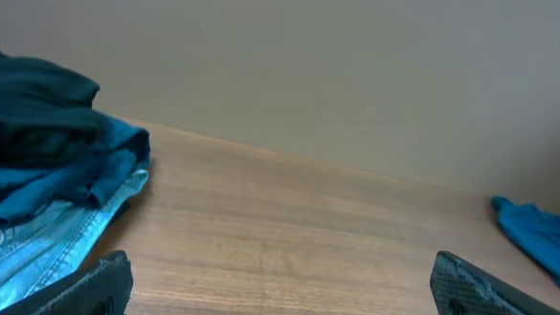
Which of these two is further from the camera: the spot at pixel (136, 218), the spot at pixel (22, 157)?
the spot at pixel (136, 218)
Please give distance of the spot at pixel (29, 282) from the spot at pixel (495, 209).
34in
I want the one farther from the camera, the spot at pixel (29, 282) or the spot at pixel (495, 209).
the spot at pixel (495, 209)
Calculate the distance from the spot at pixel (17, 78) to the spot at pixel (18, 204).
6in
